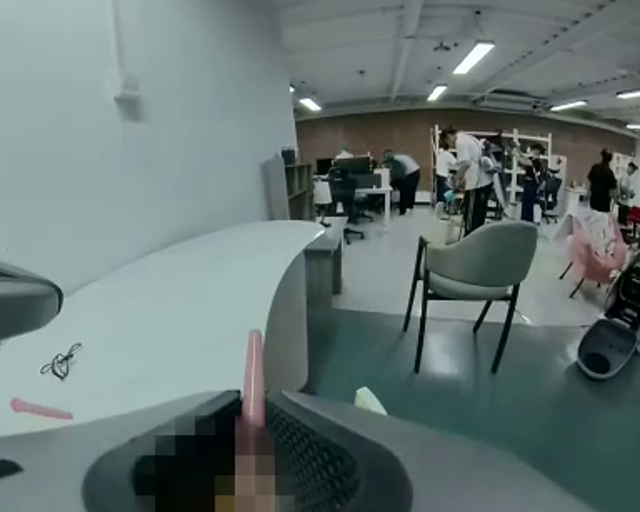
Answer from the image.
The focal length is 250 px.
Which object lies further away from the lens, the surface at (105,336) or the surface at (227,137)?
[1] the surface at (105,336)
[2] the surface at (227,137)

2

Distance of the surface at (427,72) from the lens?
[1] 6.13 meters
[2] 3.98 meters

2

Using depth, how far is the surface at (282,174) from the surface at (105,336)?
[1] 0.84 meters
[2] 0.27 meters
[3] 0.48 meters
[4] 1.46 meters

4

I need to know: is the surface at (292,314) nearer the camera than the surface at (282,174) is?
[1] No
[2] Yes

2

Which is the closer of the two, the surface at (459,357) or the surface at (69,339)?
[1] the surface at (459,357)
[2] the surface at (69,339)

2

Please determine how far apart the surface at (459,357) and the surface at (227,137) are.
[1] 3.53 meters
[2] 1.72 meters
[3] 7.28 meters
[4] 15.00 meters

2

